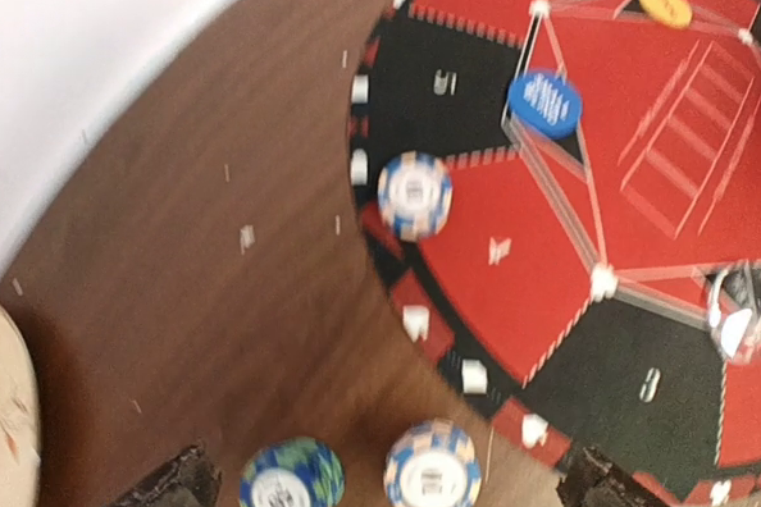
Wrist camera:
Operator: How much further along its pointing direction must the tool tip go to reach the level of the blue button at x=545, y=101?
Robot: Still 7.9 inches.
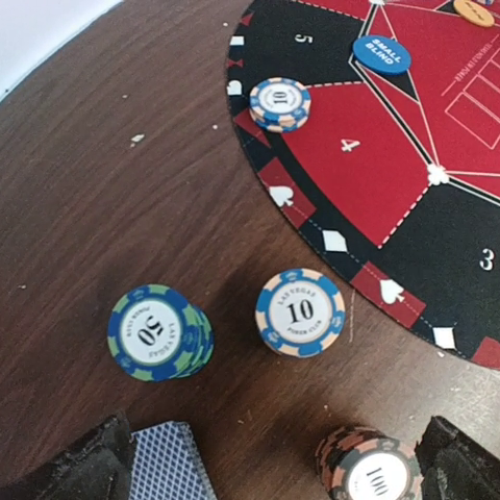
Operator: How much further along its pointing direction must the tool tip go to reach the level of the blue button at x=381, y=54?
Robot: Still 8.8 inches.
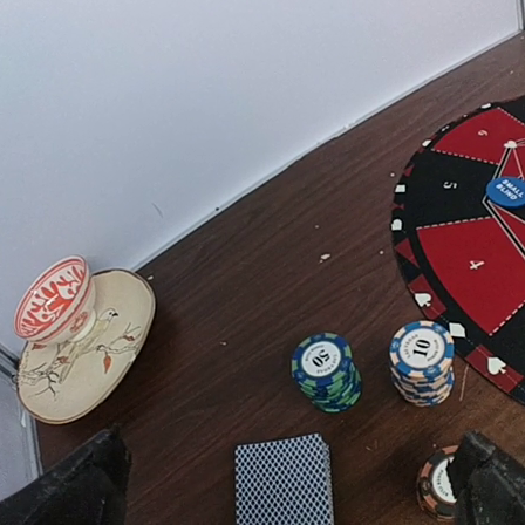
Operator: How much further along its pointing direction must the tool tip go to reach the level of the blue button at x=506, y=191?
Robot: Still 11.3 inches.
